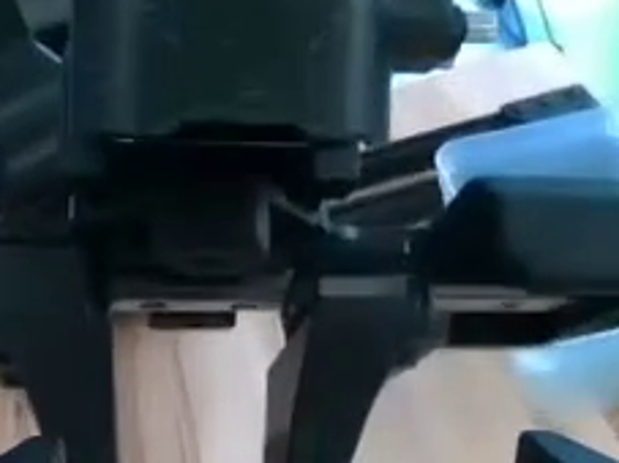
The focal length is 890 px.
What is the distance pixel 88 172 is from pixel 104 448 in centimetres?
5.6

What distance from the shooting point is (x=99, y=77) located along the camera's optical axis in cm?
15.6

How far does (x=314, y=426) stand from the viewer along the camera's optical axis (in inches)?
7.20

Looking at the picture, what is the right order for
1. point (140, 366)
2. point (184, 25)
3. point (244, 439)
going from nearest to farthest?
point (184, 25) → point (244, 439) → point (140, 366)

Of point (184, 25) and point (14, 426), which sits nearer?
point (184, 25)

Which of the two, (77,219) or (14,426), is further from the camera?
(14,426)

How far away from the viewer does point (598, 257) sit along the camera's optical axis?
19.5 centimetres

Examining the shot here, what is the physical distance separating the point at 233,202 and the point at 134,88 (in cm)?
3.6

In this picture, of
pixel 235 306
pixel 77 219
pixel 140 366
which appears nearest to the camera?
pixel 77 219

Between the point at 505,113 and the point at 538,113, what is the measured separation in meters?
0.023

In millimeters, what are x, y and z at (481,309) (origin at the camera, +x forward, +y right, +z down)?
(217, 40, 19)

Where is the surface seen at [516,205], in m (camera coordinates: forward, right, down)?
(0.196, 0.043, -0.005)

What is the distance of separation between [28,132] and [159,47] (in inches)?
13.16

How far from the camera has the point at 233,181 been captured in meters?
0.182

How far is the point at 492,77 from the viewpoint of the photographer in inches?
29.46

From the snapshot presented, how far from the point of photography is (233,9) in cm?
15.2

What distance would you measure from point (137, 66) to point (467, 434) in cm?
36.8

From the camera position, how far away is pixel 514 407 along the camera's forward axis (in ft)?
1.594

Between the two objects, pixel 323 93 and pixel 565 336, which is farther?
pixel 565 336

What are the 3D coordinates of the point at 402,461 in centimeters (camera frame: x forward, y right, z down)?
(46.8, 4.8, 12.3)

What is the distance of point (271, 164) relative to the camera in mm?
183

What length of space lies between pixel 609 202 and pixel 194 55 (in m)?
0.099

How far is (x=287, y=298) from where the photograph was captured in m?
0.199
